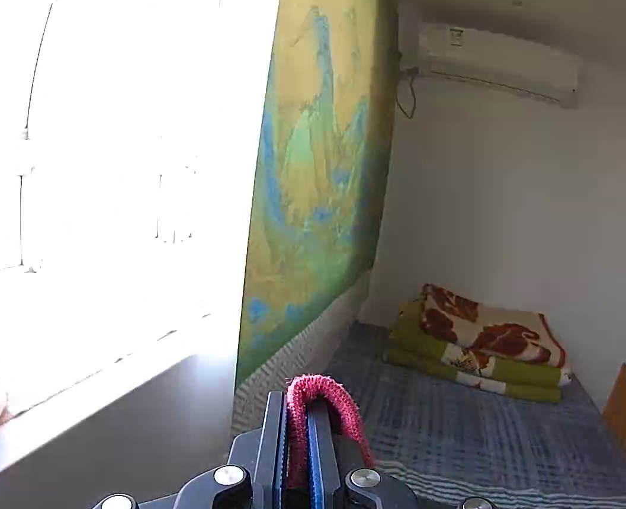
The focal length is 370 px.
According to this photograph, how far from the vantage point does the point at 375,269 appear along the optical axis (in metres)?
2.056

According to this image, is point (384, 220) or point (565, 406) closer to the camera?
point (565, 406)

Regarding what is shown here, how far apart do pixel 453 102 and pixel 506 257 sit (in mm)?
895

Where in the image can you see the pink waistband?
[343,400]

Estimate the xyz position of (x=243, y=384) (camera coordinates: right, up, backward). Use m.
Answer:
(-0.146, -0.271, -0.720)

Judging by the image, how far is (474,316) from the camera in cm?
164.4

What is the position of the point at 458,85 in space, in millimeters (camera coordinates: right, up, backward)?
(811, 970, -1789)

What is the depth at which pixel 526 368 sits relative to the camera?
54.43 inches

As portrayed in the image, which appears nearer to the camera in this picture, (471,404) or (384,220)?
(471,404)

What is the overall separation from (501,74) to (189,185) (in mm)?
1880

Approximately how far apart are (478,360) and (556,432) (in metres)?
0.500

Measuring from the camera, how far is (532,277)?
1.749 m

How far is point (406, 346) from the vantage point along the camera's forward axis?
5.354 feet

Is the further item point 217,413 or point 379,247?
point 379,247

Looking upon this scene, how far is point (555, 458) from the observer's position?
3.112 feet

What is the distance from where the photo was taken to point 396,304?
6.667 ft

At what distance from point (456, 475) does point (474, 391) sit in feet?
1.981

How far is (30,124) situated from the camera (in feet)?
1.151
